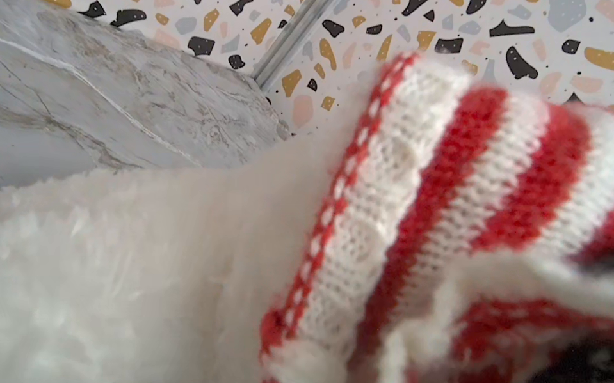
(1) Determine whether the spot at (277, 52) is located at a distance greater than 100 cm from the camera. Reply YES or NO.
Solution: NO
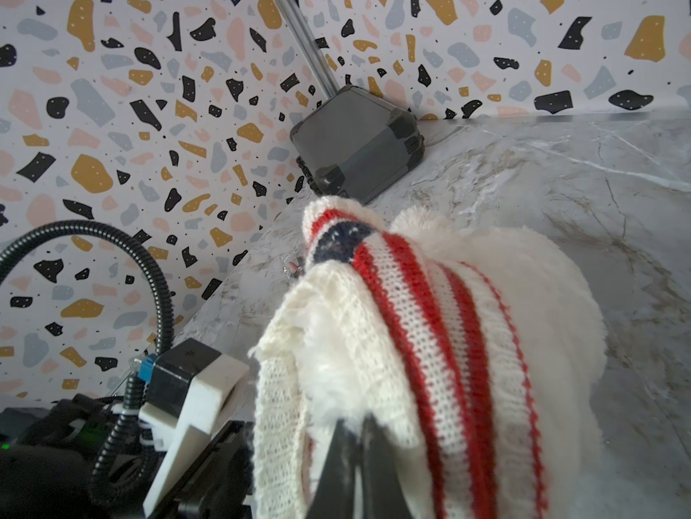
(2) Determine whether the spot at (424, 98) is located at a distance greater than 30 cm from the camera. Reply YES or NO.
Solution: YES
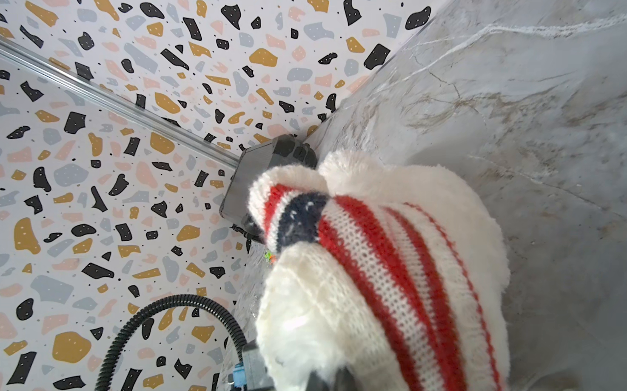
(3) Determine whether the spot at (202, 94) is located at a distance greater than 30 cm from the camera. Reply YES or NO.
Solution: YES
